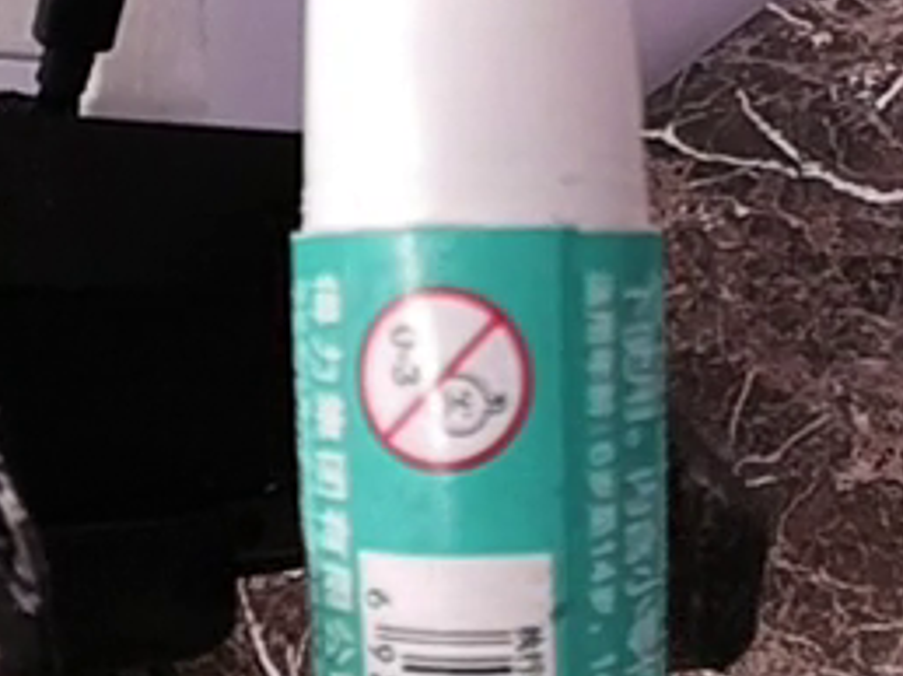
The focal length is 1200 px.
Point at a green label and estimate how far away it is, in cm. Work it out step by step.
Pixel: (477, 369)
Opposite edges: (316, 634), (663, 626)
Size in pixels = √((663 − 316)² + (634 − 626)²) = 347 px
Actual size ≈ 2.1 cm
Depth = focal length × actual size ÷ size in pixels = 1200 × 2.1 ÷ 347 = 7.3 cm
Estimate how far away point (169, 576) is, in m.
0.142
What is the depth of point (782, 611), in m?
0.402
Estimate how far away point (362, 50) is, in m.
0.071
